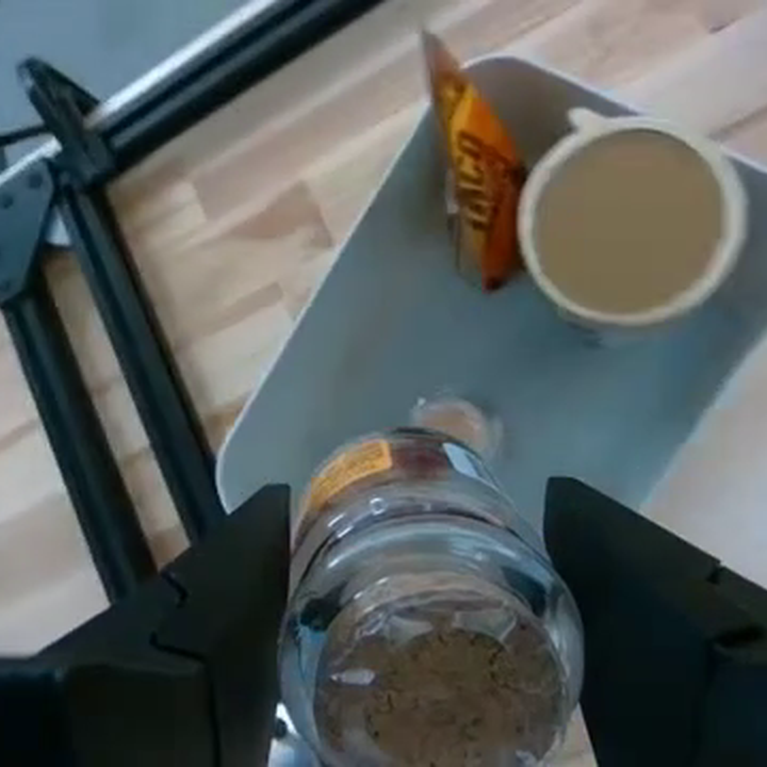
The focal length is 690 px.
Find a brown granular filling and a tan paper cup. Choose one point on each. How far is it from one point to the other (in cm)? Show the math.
Brown granular filling: pixel (439, 693), depth ≈ 7.9 cm
Tan paper cup: pixel (627, 214), depth ≈ 19.0 cm
Offset in the image plane ≈ 10.6 cm
Depth offset = 19.0 - 7.9 = 11.1 cm
Straight-line distance = sqrt(offset in the image plane^2 + depth offset^2) = sqrt(10.6^2 + 11.1^2) = 15.3 cm
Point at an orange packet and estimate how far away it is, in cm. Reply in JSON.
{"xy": [474, 158], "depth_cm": 21.6}
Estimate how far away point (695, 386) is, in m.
0.281
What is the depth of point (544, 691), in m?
0.079
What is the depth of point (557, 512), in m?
0.094
